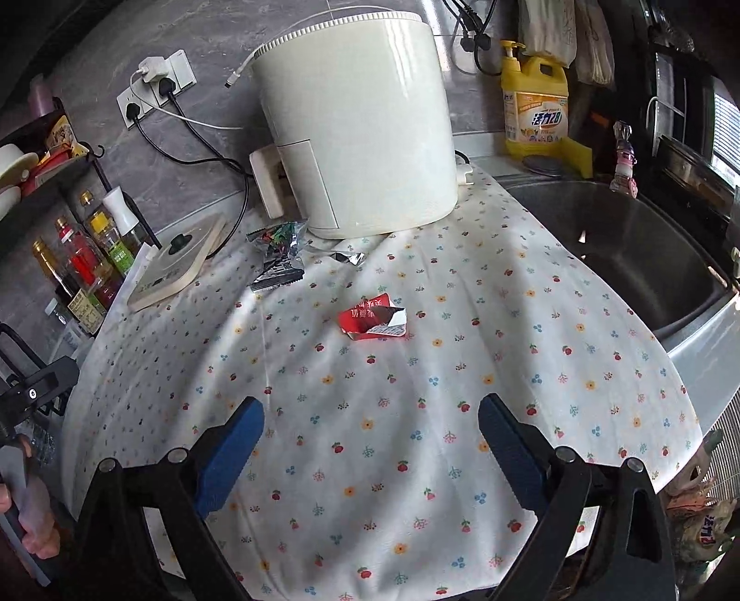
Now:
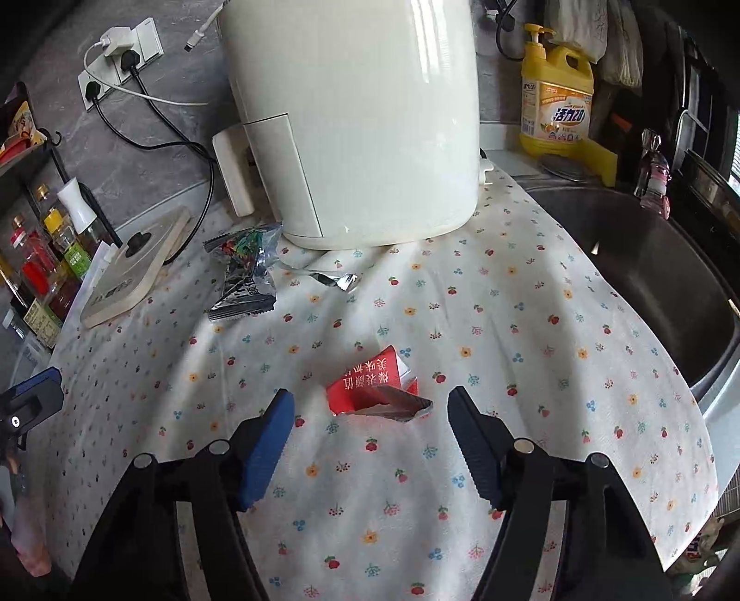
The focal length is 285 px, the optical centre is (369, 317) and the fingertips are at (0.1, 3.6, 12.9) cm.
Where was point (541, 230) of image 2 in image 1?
[507, 214]
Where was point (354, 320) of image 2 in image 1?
[361, 282]
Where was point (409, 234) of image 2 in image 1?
[403, 223]
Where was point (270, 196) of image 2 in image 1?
[298, 201]
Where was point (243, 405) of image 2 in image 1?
[277, 344]
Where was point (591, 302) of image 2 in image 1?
[544, 261]
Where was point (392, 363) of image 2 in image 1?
[386, 302]
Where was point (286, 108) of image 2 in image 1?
[308, 134]
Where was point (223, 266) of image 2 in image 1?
[262, 253]
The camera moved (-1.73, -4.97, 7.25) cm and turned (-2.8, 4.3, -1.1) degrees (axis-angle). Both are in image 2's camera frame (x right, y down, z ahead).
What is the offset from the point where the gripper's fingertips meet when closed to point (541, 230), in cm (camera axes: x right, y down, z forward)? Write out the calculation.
Same point in image 1: (507, 214)
Lens distortion: too large to triangulate
Estimated depth ≈ 21.7 cm
Right of the camera ≈ 15.7 cm
Down from the camera ≈ -7.9 cm
Offset = (right, down, depth) - fingertips = (15.7, -7.9, 21.7) - (0.1, 3.6, 12.9) = (15.6, -11.5, 8.8) cm
Between the fingers? no
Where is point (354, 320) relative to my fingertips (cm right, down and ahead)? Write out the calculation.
Same point in image 1: (361, 282)
Lens distortion: small
With the camera's turn undone = (361, 282) rotated by (2.8, -4.3, 1.1) degrees = (340, 267)
Shift in y = 267 - 320 = -53 px
Pixels from centre = 267 - 317 = -50 px
Depth = (focal length · move down - pixels from centre · move ahead) / shift = (285 · (-4.97) - (-50) · 7.25) / (-53) = (-1416.45 - (-362.5)) / (-53) = -1053.95 / (-53) = 19.9 cm
Right of the camera = (x - centre x) · depth / focal length = (354 - 369) · 19.9 / 285 = -1.0 cm
Down from the camera = (y - centre y) · depth / focal length = (320 - 317) · 19.9 / 285 = 0.2 cm
Offset = (right, down, depth) - fingertips = (-1.0, 0.2, 19.9) - (0.1, 3.6, 12.9) = (-1.1, -3.4, 7.0) cm
Between the fingers? no
